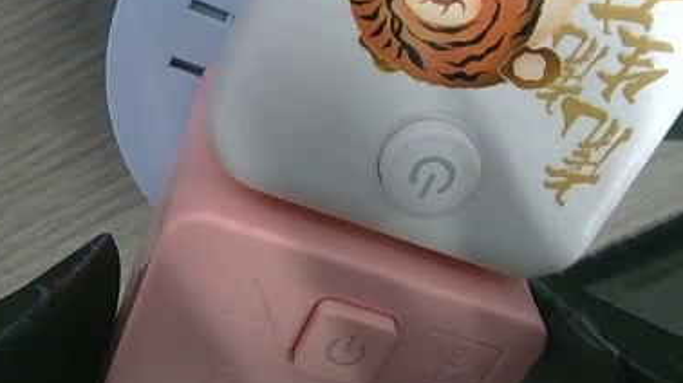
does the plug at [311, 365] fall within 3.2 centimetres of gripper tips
No.
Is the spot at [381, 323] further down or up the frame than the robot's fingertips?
Down.
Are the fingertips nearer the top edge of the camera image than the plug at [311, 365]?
Yes.
